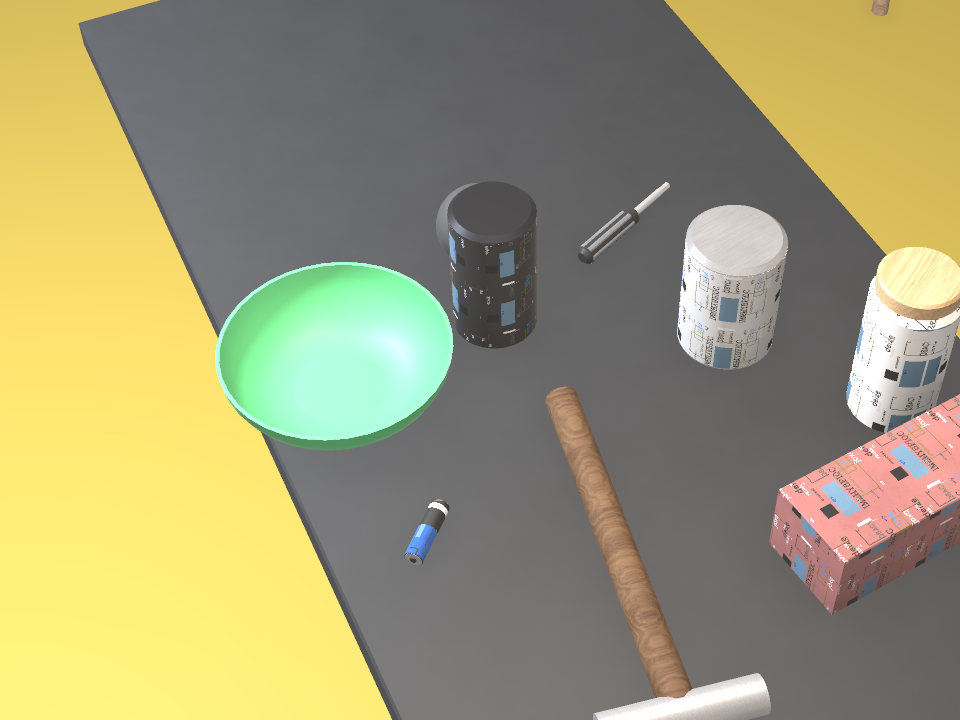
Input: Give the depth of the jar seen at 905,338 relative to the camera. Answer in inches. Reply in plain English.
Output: Depth: 43.7 in.
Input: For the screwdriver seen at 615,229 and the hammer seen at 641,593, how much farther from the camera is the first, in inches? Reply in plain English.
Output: 9.6 in behind.
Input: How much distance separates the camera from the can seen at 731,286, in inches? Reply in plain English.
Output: It's 45.9 in away.
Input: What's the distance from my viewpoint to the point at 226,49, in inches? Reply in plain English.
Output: It's 59.7 in away.
